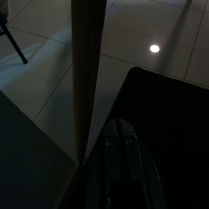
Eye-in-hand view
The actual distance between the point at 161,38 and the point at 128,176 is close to 1102 mm.
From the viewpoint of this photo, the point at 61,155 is 488 mm away.
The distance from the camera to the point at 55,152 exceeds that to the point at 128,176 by 373 mm.
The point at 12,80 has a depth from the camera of 983 mm.
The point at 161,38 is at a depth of 1039 mm.
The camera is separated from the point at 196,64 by 936 mm.
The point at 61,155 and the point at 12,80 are 688 mm apart.
